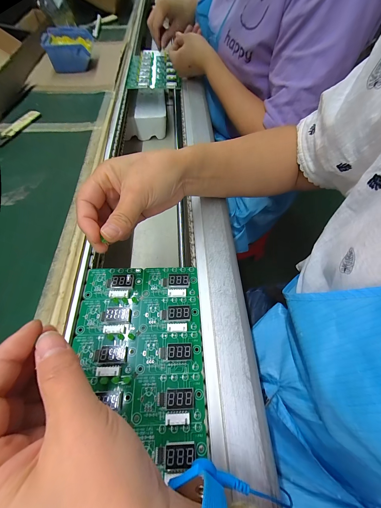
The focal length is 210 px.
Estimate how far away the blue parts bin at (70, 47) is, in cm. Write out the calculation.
Edges: (41, 41), (93, 41)
Real size ≈ 12.3 cm
Size in pixels = 93 - 41 = 52 px
Depth = focal length × real size / size in pixels = 210 × 12.3 / 52 = 49.7 cm
